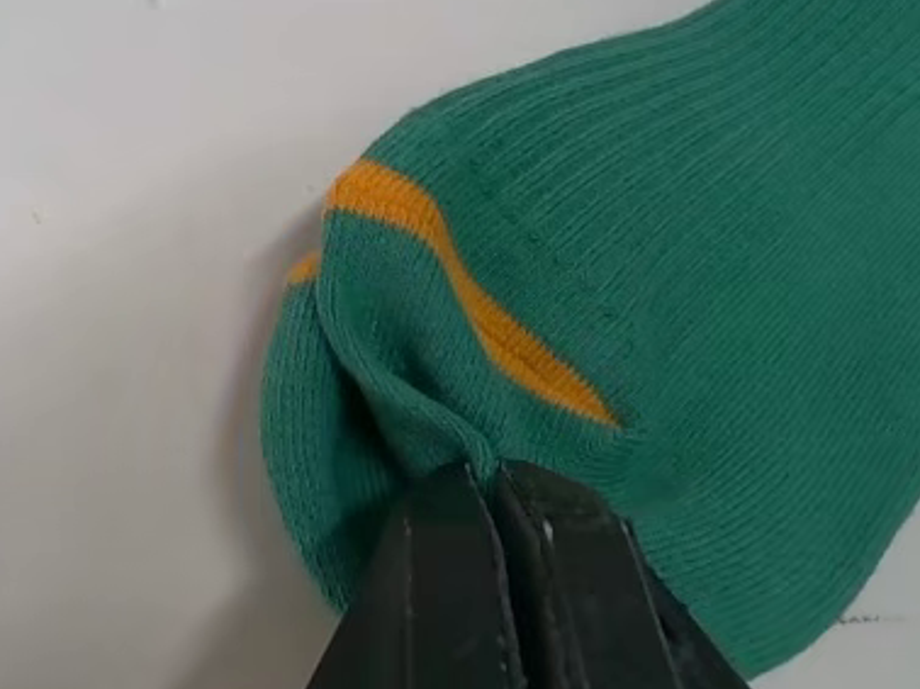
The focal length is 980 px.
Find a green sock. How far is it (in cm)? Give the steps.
Position in the image: (716, 264)
Endpoints: (582, 46), (880, 552)
Span in the image = √((880 - 582)² + (552 - 46)²) = 587 px
Real span ≈ 8.0 cm
Depth = focal length · real span / span in the image = 980 · 8.0 / 587 = 13.4 cm
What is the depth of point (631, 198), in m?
0.12
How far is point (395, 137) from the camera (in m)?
0.11
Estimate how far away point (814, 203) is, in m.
0.14
